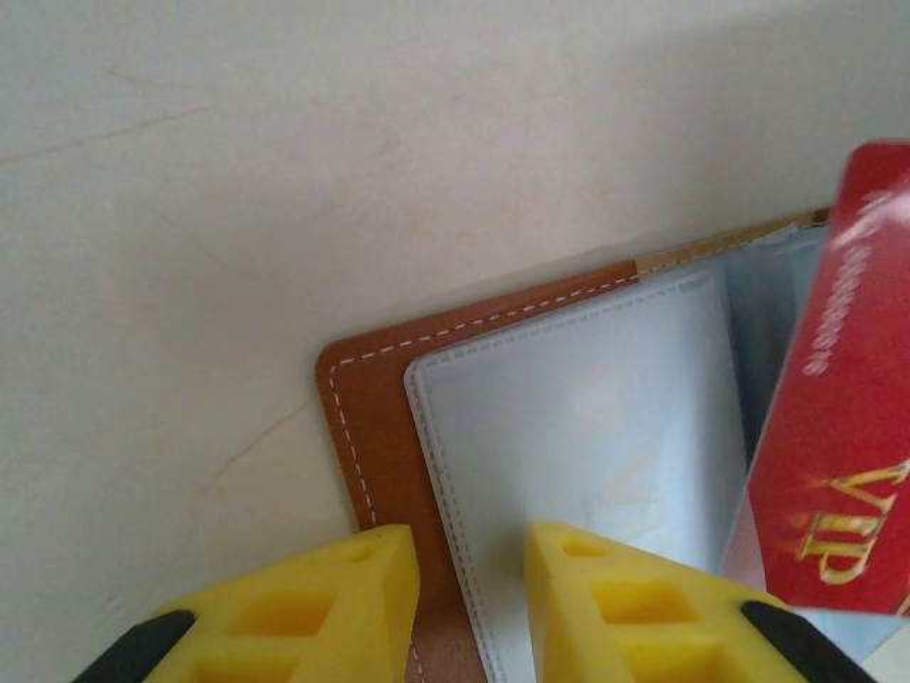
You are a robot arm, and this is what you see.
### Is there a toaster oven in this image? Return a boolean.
false

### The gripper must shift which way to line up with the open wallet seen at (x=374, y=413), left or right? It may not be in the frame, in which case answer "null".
left

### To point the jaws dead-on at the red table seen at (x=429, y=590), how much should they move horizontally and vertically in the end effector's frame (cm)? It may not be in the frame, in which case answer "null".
null

